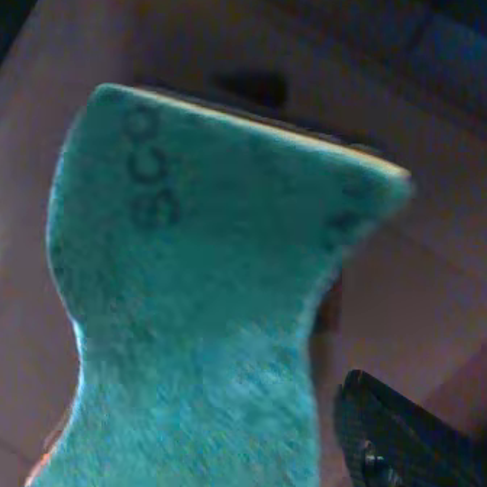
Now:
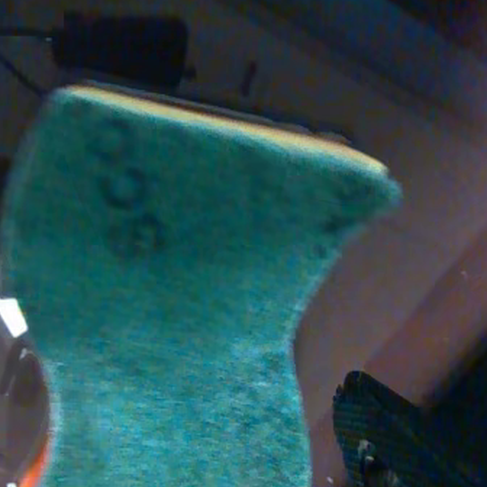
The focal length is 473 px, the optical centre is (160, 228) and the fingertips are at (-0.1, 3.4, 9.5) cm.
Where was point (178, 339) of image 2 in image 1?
[190, 314]
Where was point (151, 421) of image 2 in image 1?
[158, 390]
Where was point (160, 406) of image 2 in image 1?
[168, 378]
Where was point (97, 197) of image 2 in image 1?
[124, 172]
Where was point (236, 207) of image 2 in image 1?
[247, 193]
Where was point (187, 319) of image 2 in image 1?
[199, 295]
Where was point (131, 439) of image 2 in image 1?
[138, 406]
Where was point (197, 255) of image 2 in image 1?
[210, 234]
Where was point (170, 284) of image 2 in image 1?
[183, 258]
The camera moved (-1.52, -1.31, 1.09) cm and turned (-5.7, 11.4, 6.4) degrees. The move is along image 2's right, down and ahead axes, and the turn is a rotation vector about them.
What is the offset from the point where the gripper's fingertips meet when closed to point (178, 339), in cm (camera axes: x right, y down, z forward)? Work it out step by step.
Same point in image 1: (190, 314)
Lens distortion: small
With the camera's turn undone = (190, 314) rotated by (5.7, -11.4, -6.4) degrees = (103, 268)
Shift in x = 103 - 178 = -75 px
Pixels from centre = 103 - 160 = -57 px
Depth = (focal length × move right - pixels from centre × move ahead) / shift = (473 × (-1.52) - (-57) × 1.09) / (-75) = (-718.96 - (-62.13)) / (-75) = -656.83 / (-75) = 8.8 cm
Right of the camera = (x - centre x) × depth / focal length = (178 - 160) × 8.8 / 473 = 0.3 cm
Down from the camera = (y - centre y) × depth / focal length = (339 - 228) × 8.8 / 473 = 2.1 cm
From the fingertips = (right, down, depth) - fingertips = (0.3, 2.1, 8.8) - (-0.1, 3.4, 9.5) = (0.4, -1.3, -0.7) cm
Between the fingers? maybe
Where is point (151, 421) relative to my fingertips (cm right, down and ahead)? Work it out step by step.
Same point in image 1: (158, 390)
Lens distortion: small
With the camera's turn undone = (158, 390) rotated by (5.7, -11.4, -6.4) degrees = (80, 346)
Shift in y = 346 - 421 = -75 px
Pixels from centre = 346 - 228 = 118 px
Depth = (focal length × move down - pixels from centre × move ahead) / shift = (473 × (-1.31) - 118 × 1.09) / (-75) = (-619.63 - 128.62) / (-75) = -748.25 / (-75) = 10.0 cm
Right of the camera = (x - centre x) × depth / focal length = (151 - 160) × 10.0 / 473 = -0.2 cm
Down from the camera = (y - centre y) × depth / focal length = (421 - 228) × 10.0 / 473 = 4.1 cm
From the fingertips = (right, down, depth) - fingertips = (-0.2, 4.1, 10.0) - (-0.1, 3.4, 9.5) = (-0.1, 0.7, 0.5) cm
Between the fingers? yes
